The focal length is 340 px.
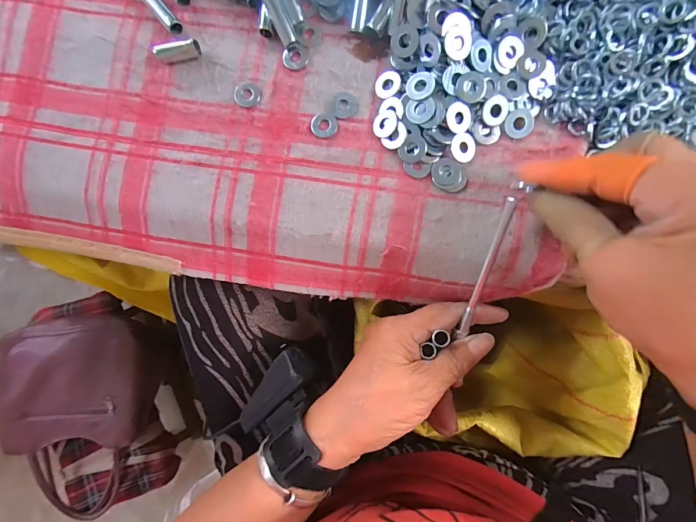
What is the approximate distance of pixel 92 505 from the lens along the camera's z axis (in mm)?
506

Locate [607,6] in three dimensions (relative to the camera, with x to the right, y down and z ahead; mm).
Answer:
(159, -156, 208)

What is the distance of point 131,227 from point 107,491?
0.486 metres

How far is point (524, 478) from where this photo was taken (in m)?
0.302

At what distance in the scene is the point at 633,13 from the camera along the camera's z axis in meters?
0.198

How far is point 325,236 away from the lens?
0.773ft

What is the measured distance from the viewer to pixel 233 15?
9.73 inches

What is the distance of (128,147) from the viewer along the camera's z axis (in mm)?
251

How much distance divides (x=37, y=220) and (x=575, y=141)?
0.394 meters

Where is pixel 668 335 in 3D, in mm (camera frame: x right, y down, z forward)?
(145, 34, 153)

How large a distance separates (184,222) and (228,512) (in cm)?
19.9

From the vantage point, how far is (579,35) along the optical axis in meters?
0.213

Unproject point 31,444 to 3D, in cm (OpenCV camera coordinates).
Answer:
(-45.7, 26.4, 48.8)

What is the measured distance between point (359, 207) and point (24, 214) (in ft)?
0.840

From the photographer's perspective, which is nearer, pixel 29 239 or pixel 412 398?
pixel 412 398

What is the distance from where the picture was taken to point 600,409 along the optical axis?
0.293 meters

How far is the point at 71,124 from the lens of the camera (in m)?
0.255

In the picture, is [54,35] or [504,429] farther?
[504,429]

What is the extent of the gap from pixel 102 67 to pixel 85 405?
1.604 ft

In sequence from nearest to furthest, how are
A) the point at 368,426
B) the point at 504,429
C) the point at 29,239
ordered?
the point at 368,426 < the point at 29,239 < the point at 504,429

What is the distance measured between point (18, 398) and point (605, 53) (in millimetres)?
762

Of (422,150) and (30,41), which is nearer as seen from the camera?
(422,150)

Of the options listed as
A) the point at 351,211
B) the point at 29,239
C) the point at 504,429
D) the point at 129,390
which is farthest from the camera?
the point at 129,390
